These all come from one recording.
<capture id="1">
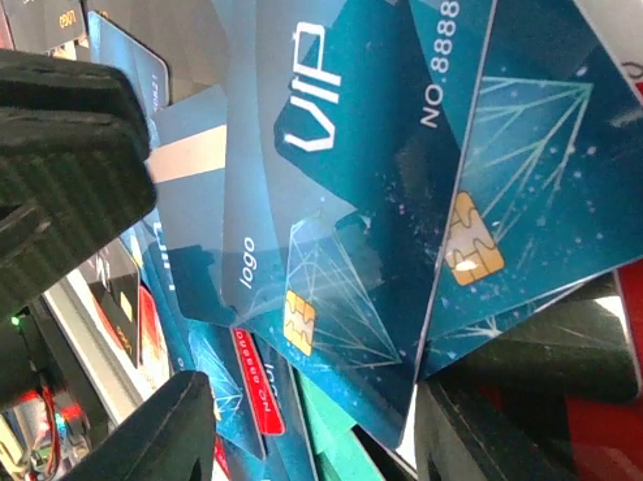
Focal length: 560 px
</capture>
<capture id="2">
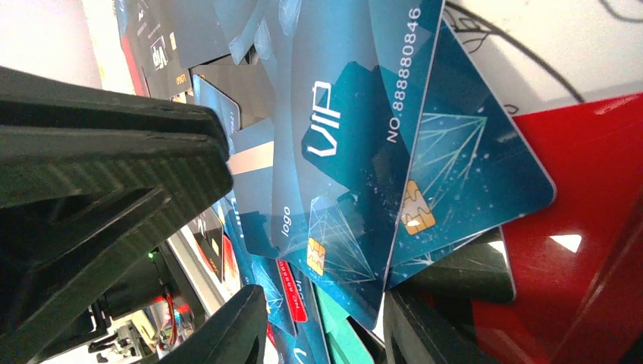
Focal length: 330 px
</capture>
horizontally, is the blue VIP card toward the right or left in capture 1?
right
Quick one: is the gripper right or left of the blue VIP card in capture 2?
left
